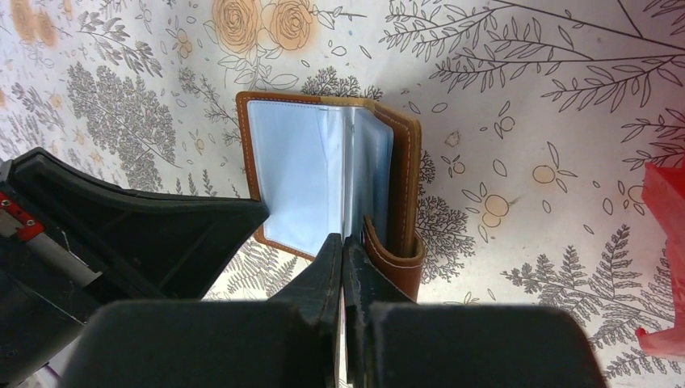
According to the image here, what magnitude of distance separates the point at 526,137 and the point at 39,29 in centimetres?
41.9

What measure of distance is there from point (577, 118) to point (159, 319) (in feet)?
0.51

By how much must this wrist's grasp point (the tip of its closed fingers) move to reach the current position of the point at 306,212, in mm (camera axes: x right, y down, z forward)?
(-22, -9, 58)

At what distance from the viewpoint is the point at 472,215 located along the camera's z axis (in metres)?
0.17

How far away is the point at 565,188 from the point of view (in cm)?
14.6

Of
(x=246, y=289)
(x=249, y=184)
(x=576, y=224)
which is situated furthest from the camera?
(x=246, y=289)

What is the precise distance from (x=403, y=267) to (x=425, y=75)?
0.09 meters

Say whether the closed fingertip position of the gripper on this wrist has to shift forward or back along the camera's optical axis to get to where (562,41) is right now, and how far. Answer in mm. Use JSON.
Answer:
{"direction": "back", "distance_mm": 18}

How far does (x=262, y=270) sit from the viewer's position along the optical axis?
262 mm

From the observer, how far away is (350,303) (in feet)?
0.26

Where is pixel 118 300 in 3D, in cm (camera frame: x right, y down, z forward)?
(-10.7, 4.8, 16.3)

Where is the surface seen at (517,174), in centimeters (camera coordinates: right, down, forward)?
(7.6, -1.0, 15.3)

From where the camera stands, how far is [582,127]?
0.14m

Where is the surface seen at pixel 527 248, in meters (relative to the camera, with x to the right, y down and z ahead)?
(0.084, 0.023, 0.161)

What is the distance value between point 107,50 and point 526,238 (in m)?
0.33

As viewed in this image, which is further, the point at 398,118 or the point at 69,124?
the point at 69,124

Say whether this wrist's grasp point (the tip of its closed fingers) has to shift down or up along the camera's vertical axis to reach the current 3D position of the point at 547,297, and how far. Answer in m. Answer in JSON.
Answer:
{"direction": "down", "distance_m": 0.028}

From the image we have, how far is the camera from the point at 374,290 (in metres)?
0.09

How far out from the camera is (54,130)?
36.6 cm

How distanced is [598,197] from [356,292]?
0.12m

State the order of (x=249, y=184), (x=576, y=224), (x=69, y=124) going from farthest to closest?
1. (x=69, y=124)
2. (x=249, y=184)
3. (x=576, y=224)

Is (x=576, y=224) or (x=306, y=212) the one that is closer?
(x=576, y=224)

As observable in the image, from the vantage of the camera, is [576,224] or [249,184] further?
[249,184]

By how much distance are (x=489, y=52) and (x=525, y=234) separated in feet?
0.27

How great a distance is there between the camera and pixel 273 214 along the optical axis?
224 mm

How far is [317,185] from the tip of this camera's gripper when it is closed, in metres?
0.05

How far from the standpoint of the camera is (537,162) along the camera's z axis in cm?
14.8
